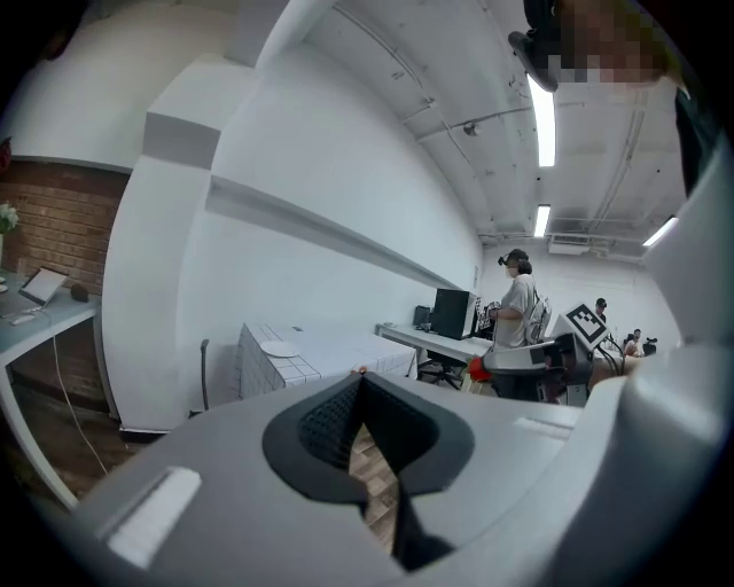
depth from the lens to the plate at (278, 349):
0.60 m
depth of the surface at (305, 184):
0.90 m
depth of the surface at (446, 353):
1.26 m
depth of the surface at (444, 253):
2.24 m
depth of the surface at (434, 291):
2.31 m
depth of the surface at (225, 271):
0.78 m
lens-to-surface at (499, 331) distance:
1.36 m
